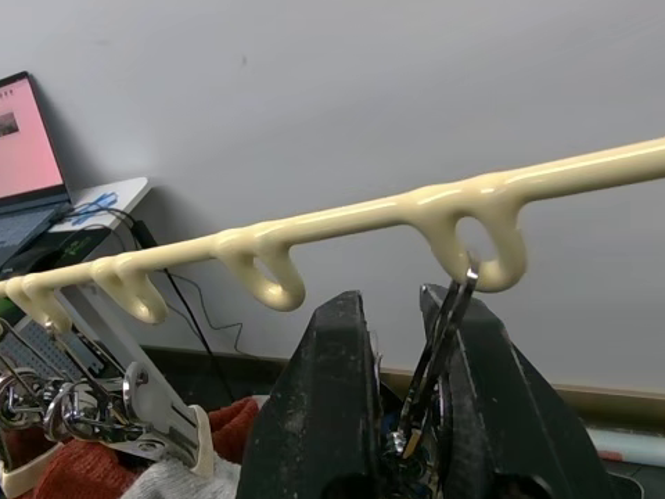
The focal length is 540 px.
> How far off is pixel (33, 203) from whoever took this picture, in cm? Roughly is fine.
Approx. 105 cm.
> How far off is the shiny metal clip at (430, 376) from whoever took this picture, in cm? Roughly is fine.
Approx. 8 cm.
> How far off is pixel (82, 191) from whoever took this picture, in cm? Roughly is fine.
Approx. 106 cm.
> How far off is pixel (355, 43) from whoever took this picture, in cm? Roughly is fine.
Approx. 71 cm.
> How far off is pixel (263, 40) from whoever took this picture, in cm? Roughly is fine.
Approx. 77 cm.
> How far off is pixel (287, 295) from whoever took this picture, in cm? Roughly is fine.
Approx. 10 cm.
